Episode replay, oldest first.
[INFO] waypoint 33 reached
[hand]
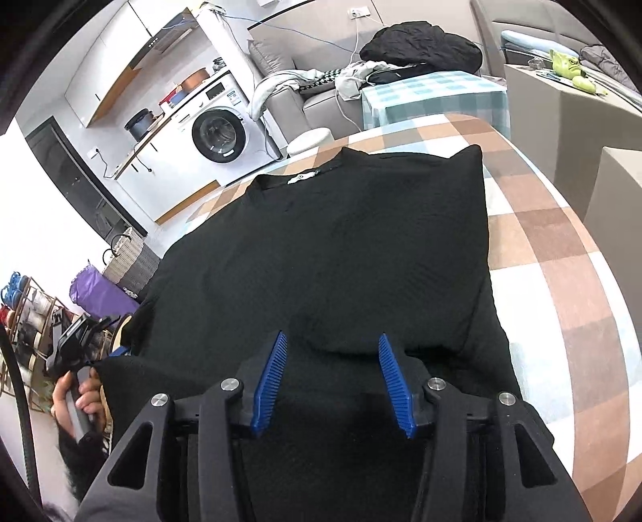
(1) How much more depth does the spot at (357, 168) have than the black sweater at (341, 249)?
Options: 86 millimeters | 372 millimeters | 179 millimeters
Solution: 86 millimeters
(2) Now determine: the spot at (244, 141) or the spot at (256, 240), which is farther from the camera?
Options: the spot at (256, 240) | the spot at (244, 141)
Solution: the spot at (244, 141)
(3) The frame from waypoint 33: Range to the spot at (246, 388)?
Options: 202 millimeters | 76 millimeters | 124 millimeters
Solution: 76 millimeters
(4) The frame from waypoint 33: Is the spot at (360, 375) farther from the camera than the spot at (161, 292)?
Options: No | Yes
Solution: No
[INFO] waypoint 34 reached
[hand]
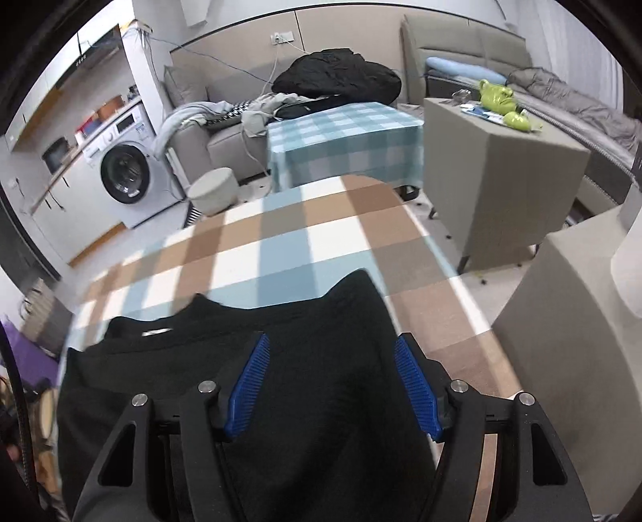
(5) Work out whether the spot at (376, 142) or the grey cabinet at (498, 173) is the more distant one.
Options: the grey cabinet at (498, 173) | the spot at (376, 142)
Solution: the spot at (376, 142)
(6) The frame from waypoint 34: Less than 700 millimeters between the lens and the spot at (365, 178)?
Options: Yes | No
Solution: Yes
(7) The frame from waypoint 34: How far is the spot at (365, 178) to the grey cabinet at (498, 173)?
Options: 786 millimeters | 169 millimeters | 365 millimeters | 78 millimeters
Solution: 365 millimeters
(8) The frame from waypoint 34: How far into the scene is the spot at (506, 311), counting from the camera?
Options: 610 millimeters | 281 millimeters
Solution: 281 millimeters
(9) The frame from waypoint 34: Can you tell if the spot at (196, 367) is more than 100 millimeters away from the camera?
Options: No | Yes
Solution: Yes
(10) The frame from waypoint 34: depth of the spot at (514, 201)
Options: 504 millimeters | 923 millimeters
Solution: 504 millimeters
